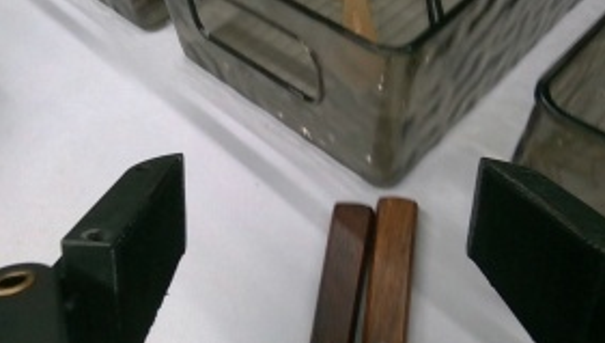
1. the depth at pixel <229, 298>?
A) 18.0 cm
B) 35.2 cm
A
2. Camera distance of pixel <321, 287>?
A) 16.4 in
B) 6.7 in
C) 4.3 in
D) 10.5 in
B
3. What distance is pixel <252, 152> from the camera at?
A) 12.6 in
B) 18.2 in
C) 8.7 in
C
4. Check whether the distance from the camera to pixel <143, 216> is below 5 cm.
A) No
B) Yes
A
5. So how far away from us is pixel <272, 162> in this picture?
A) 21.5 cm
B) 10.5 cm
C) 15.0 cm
A
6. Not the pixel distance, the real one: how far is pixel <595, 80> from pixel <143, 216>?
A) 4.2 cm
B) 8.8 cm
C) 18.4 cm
C
